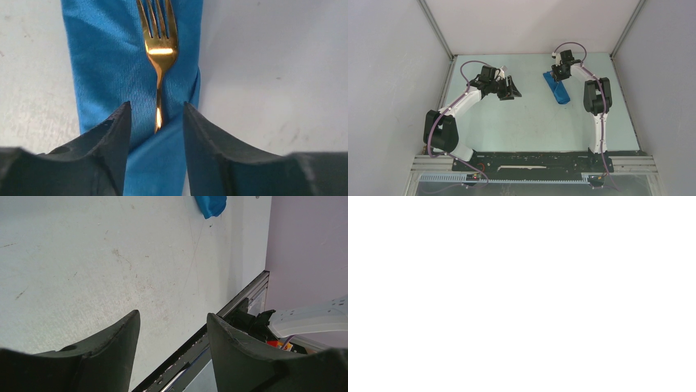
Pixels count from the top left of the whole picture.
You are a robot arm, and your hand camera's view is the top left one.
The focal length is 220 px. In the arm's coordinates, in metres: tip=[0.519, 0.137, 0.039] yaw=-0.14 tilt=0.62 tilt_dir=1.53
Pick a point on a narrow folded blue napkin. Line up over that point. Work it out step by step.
Narrow folded blue napkin: pixel (103, 61)
Going straight down, the gripper lands at: (157, 100)
Error right in the image ≈ -0.038 m
Error up in the image ≈ 0.028 m
Image right, in the arm's axes = (cos(yaw), sin(yaw)) = (cos(-0.14), sin(-0.14)) = (0.990, -0.140)
Image up, in the arm's axes = (-sin(yaw), cos(yaw)) = (0.140, 0.990)
Move = error right × image right + error up × image up = -0.038 × (0.990, -0.140) + 0.028 × (0.140, 0.990) = (-0.034, 0.033) m
Target = tip + move = (0.519, 0.137) + (-0.034, 0.033) = (0.485, 0.170) m
Length of the move = √((-0.034)² + 0.033²) = 0.047 m
Lined up already (within 0.02 m)? 0.047 ≥ 0.02, so no
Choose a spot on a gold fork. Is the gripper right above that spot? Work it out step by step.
Gold fork: pixel (160, 50)
Going straight down, the gripper lands at: (157, 100)
Error right in the image ≈ 0.002 m
Error up in the image ≈ 0.036 m
Image right, in the arm's axes = (cos(yaw), sin(yaw)) = (cos(-0.14), sin(-0.14)) = (0.990, -0.140)
Image up, in the arm's axes = (-sin(yaw), cos(yaw)) = (0.140, 0.990)
Move = error right × image right + error up × image up = 0.002 × (0.990, -0.140) + 0.036 × (0.140, 0.990) = (0.007, 0.035) m
Target = tip + move = (0.519, 0.137) + (0.007, 0.035) = (0.526, 0.172) m
Length of the move = √(0.007² + 0.035²) = 0.036 m
Lined up (within 0.02 m)? 0.036 ≥ 0.02, so no
